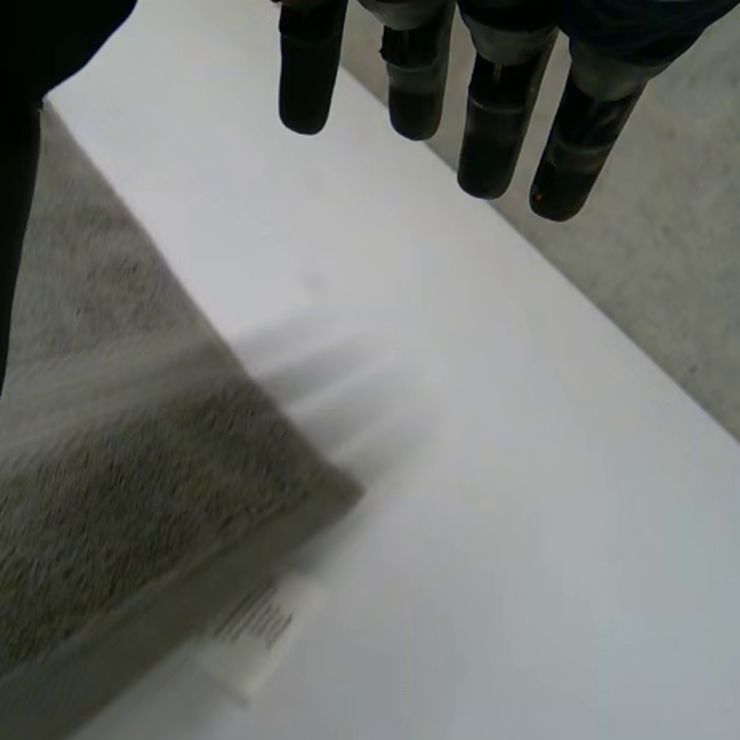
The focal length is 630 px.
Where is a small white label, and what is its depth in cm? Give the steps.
Location: (243, 646)
Opposite edges: (233, 606), (288, 647)
Span in the image = sqrt((288 - 233)^2 + (647 - 606)^2) = 69 px
True span: about 2.2 cm
Distance = focal length * true span / span in the image = 630 * 2.2 / 69 = 20.1 cm
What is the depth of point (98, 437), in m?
0.21
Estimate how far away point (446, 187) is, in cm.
57.6
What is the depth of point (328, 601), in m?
0.22
